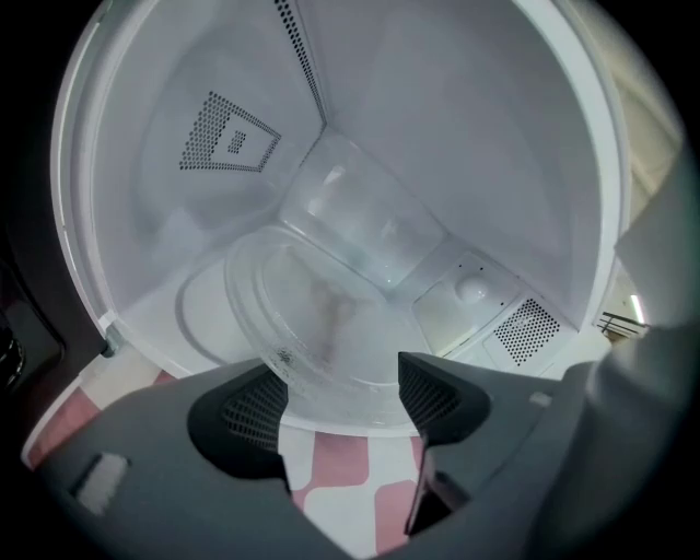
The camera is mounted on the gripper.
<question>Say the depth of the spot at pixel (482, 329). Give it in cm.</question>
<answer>Roughly 14 centimeters from the viewpoint.</answer>
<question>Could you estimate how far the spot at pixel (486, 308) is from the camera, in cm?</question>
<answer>That's 15 centimeters.</answer>
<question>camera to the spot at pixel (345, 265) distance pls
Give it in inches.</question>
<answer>Close to 12 inches.</answer>
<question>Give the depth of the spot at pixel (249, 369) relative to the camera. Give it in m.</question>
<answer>0.06 meters.</answer>
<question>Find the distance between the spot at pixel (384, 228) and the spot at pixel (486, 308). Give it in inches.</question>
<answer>roughly 8 inches</answer>
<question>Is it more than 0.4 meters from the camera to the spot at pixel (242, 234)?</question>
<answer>No.</answer>
